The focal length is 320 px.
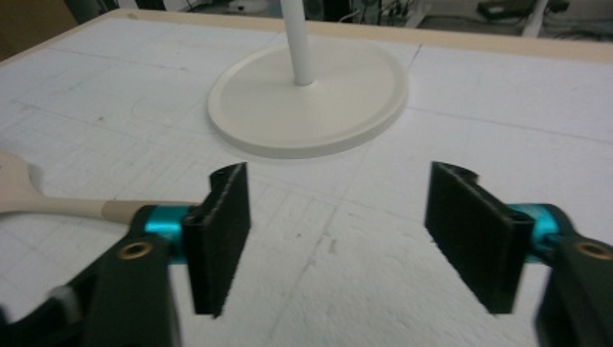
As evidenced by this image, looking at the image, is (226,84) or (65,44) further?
(65,44)

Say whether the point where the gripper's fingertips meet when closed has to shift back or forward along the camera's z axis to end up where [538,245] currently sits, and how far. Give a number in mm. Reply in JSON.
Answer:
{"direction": "back", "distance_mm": 43}

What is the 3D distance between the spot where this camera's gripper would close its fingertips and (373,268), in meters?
0.100

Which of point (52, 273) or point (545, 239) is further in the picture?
point (52, 273)

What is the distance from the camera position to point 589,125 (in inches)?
9.98

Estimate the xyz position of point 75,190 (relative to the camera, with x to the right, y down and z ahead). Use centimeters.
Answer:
(-20.2, 1.5, 27.4)

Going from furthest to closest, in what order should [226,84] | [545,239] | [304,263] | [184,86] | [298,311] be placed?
[184,86] → [226,84] → [304,263] → [298,311] → [545,239]

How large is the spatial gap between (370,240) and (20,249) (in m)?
0.258

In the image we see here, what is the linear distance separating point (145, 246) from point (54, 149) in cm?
34.4

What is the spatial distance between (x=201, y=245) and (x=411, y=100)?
0.280 meters

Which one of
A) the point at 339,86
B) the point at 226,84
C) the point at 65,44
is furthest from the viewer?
the point at 65,44

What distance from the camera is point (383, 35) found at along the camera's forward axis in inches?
16.26

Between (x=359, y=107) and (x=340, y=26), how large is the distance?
0.227 metres

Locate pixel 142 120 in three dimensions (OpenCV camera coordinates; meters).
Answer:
(-0.177, -0.056, 0.337)

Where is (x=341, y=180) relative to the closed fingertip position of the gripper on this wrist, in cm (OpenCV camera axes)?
(1.9, -0.1, 13.2)

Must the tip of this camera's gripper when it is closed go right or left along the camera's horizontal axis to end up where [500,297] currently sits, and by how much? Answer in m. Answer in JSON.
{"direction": "right", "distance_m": 0.037}

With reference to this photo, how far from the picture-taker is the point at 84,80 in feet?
1.402

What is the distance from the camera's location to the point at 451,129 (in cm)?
26.9

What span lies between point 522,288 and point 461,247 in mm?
127

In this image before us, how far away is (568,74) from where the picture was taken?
0.304 metres

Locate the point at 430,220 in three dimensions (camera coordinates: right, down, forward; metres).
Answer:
(0.042, 0.016, 0.106)

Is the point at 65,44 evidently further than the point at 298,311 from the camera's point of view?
Yes

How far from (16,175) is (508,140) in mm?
418

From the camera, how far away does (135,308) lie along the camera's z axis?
0.048 m

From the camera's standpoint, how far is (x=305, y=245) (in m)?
0.208

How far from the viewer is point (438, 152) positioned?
0.252 m

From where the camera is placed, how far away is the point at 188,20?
54.2 centimetres
